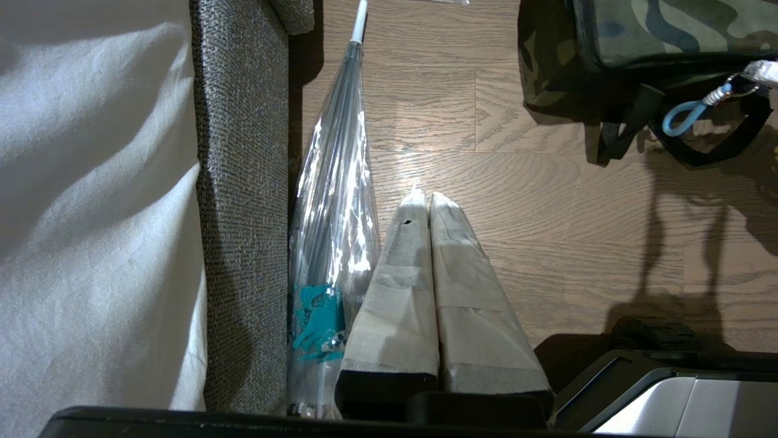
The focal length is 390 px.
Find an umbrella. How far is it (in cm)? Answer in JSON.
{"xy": [333, 233], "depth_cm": 52.9}
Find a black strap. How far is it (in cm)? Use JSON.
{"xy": [614, 143], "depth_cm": 54.3}
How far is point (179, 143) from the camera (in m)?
0.249
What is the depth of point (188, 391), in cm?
23.6
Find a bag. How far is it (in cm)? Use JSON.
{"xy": [622, 56], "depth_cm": 41.6}
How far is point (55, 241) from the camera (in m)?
0.159
